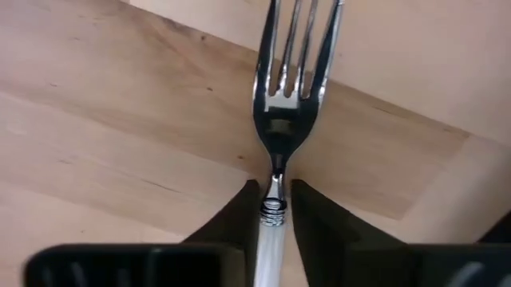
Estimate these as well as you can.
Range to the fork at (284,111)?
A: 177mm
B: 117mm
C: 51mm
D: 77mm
D
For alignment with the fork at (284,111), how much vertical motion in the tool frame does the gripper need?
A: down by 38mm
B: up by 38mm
B
